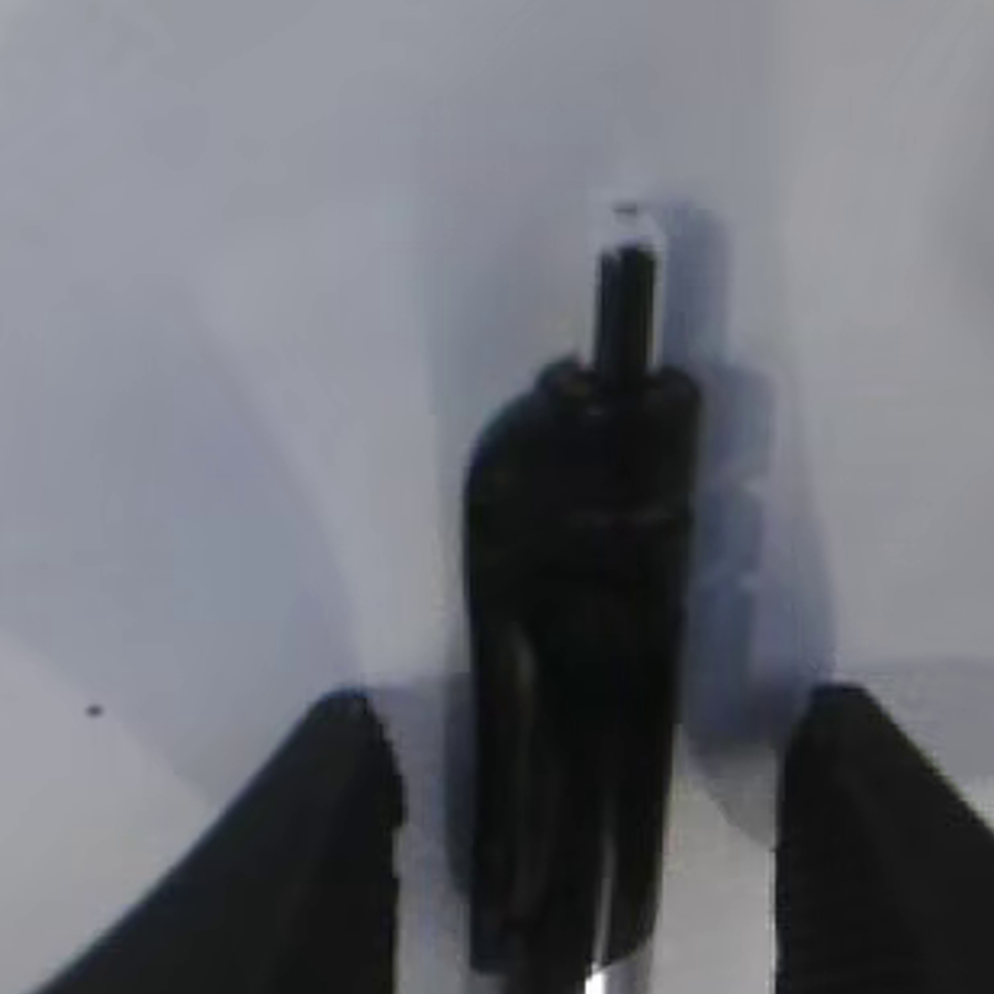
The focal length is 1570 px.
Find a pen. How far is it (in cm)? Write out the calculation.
Pixel: (580, 474)
Edge pixels: (476, 715), (675, 731)
Size in the image = √((675 − 476)² + (731 − 715)²) = 200 px
True size ≈ 1.4 cm
Depth = focal length × true size ÷ size in the image = 1570 × 1.4 ÷ 200 = 11.0 cm
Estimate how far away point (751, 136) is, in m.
0.106
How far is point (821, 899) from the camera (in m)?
0.102
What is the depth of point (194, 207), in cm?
10.4
